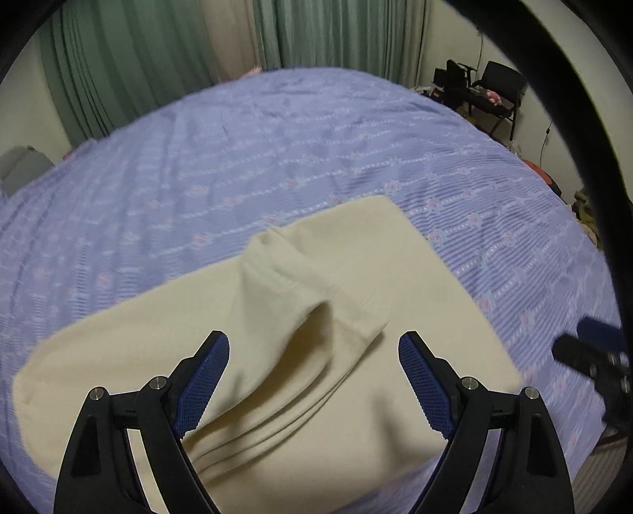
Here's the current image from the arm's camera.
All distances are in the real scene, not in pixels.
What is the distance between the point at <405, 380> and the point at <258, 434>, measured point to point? Best guess: 0.121 m.
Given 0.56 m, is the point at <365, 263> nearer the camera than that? yes
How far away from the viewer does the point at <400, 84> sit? About 1.752 m from the camera.
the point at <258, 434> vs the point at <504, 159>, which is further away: My answer is the point at <504, 159>.
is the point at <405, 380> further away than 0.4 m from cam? no
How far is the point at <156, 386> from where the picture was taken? I'd say 0.067 m.
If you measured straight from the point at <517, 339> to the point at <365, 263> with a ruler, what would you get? approx 0.188 m
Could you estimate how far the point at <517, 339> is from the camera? I'd say 0.181 m.
